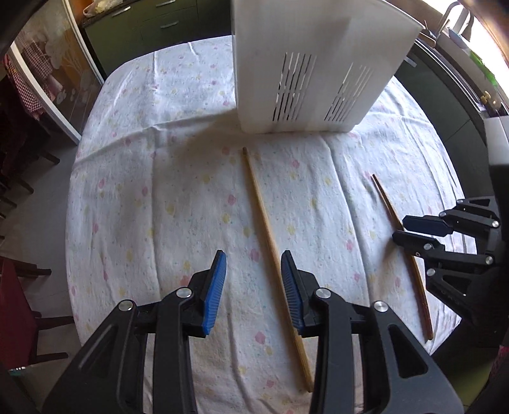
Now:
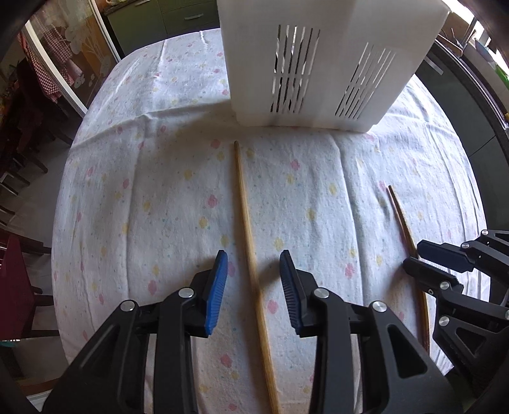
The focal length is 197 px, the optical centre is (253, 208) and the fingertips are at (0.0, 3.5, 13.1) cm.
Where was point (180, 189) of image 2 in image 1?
[201, 192]
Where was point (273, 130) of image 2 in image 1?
[273, 136]
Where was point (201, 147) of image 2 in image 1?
[213, 154]
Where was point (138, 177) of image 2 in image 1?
[156, 185]
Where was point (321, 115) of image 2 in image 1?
[313, 121]
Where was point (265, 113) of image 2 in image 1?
[267, 122]
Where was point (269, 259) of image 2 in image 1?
[285, 242]
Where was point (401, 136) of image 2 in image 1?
[380, 131]
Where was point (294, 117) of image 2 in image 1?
[290, 124]
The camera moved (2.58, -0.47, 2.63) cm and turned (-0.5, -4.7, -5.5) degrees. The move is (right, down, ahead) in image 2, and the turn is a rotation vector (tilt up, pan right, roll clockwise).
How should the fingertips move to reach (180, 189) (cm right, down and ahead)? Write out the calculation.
Same point in image 1: (201, 192)
Lens distortion: small
Without the rotation = (201, 192) rotated by (0.5, 4.7, 5.5) degrees = (220, 187)
Shift in x = 220 - 180 = 40 px
Pixels from centre = 220 - 253 = -33 px
Depth = (focal length * move right - pixels from centre * move ahead) / shift = (197 * 2.58 - (-33) * 2.63) / 40 = (508.26 - (-86.79)) / 40 = 595.05 / 40 = 14.9 cm
Right of the camera: about -5.8 cm
Down from the camera: about -1.5 cm
From the fingertips = (right, down, depth) - fingertips = (-5.8, -1.5, 14.9) - (0.0, 3.5, 13.1) = (-5.8, -5.0, 1.8) cm
Between the fingers? no
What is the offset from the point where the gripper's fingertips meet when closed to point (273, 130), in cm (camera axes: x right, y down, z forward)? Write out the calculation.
Same point in image 1: (273, 136)
Lens distortion: small
Without the rotation = (273, 136) rotated by (0.5, 4.7, 5.5) degrees = (297, 136)
Shift in x = 297 - 273 = 24 px
Pixels from centre = 297 - 253 = 44 px
Depth = (focal length * move right - pixels from centre * move ahead) / shift = (197 * 2.58 - 44 * 2.63) / 24 = (508.26 - 115.72) / 24 = 392.54 / 24 = 16.4 cm
Right of the camera: about 1.8 cm
Down from the camera: about -6.9 cm
From the fingertips = (right, down, depth) - fingertips = (1.8, -6.9, 16.4) - (0.0, 3.5, 13.1) = (1.8, -10.4, 3.3) cm
Between the fingers? no
